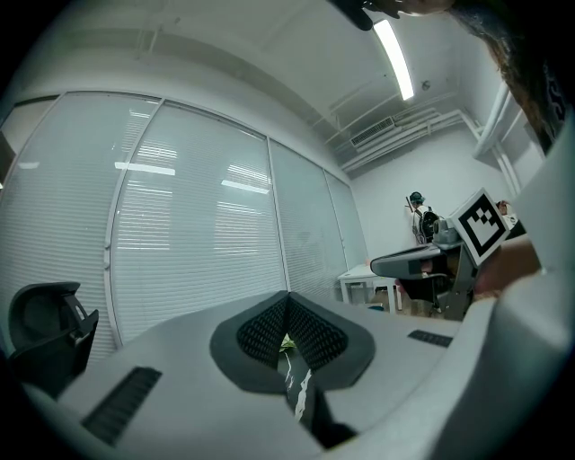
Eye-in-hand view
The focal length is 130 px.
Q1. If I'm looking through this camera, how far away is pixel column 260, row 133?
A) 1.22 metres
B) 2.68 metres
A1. A

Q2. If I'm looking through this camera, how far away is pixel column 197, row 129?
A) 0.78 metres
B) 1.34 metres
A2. A

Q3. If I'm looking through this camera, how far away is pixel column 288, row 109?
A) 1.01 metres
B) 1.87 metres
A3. B

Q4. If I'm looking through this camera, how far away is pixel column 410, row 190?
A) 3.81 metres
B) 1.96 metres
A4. B

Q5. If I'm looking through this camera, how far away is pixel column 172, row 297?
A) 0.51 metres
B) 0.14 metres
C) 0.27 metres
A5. A

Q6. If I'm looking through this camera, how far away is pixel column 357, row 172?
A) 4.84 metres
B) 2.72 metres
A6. B

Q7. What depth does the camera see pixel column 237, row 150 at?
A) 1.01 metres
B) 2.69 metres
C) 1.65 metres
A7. A

